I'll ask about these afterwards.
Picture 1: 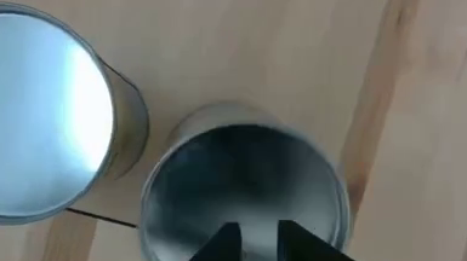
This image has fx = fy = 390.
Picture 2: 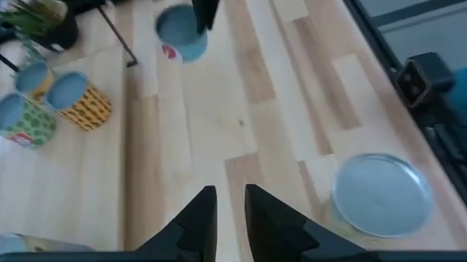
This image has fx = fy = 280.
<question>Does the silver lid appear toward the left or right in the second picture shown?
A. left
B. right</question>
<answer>B</answer>
